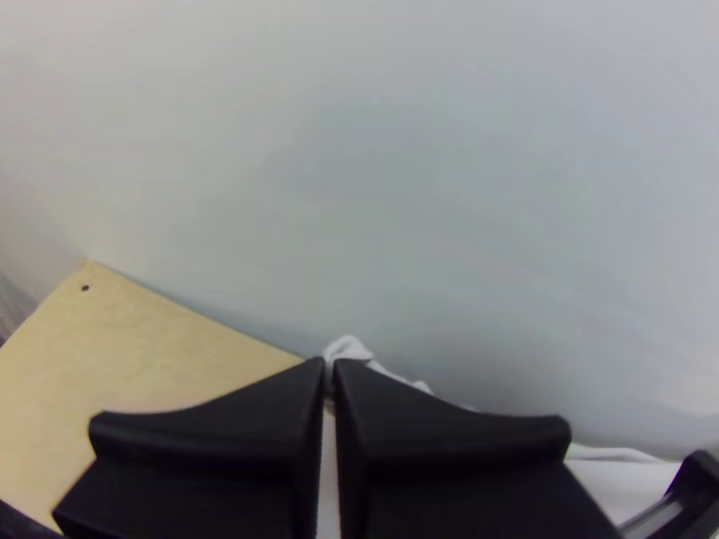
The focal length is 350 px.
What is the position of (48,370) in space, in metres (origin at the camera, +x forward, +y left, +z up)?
(0.147, 0.199, -0.066)

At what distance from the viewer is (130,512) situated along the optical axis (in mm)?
27

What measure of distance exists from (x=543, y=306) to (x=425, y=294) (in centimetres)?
7.2

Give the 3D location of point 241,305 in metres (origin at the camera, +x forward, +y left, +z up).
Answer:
(0.221, 0.079, -0.024)

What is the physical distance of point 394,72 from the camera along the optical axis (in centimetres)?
12.5

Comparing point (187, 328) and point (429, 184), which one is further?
point (187, 328)

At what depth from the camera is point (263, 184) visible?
0.167 metres

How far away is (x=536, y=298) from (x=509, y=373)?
0.066 metres

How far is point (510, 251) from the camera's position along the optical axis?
0.165 m

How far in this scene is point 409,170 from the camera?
151mm

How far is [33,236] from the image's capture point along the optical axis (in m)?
0.232

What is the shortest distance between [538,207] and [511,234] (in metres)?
0.020

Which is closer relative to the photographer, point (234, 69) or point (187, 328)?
point (234, 69)

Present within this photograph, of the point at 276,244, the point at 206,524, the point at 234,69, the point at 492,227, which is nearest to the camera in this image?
the point at 206,524

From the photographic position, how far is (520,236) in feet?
0.523

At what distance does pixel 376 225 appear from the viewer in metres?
0.170

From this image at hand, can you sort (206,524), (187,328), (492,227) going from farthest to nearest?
(187,328) → (492,227) → (206,524)

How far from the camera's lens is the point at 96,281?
0.212 metres

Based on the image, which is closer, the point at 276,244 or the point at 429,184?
the point at 429,184

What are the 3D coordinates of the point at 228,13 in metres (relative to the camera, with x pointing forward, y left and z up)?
(0.115, 0.055, 0.116)

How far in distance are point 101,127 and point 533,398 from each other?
1.161 ft

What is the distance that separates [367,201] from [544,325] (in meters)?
0.131
